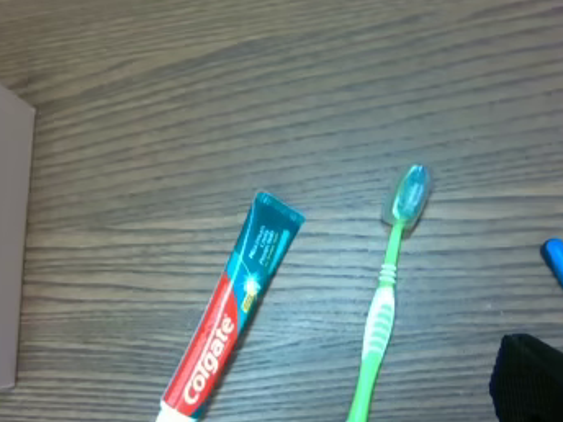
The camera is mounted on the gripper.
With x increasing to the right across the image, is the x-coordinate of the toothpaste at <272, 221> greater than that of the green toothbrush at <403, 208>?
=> no
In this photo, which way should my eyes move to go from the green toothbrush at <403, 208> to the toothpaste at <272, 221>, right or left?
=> left
